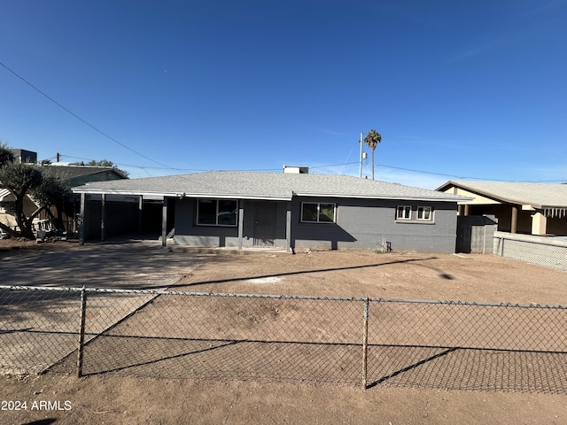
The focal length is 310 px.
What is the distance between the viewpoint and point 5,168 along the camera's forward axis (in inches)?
563

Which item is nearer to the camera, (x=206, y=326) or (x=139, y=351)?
(x=139, y=351)

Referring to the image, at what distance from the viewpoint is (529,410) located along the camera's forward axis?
2994 mm

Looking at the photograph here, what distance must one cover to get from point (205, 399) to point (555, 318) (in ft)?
20.8

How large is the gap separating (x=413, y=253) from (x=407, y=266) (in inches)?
139

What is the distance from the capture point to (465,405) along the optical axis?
10.1 ft

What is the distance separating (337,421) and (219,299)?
4.08m

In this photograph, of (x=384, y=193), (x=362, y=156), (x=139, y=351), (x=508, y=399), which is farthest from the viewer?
(x=362, y=156)

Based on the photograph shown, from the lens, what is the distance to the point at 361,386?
10.9 feet

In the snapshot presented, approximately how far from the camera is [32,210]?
17969 millimetres

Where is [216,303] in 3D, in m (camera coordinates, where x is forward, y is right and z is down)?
(6.18, -1.34, 1.82)

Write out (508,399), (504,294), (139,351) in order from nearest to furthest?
1. (508,399)
2. (139,351)
3. (504,294)

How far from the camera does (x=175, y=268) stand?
383 inches

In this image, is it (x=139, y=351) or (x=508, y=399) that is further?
(x=139, y=351)

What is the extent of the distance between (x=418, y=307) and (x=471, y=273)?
5.26 m

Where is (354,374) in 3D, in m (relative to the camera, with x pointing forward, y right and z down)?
(3.61, 0.84, 1.90)

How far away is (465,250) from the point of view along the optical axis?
15344 mm

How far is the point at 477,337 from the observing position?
4773 mm

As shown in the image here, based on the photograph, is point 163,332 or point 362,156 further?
point 362,156

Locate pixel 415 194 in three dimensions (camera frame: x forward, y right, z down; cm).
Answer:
(1448, 619, -85)

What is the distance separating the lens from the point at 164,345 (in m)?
4.22

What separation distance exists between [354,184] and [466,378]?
13.1m

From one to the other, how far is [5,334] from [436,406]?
5735 millimetres
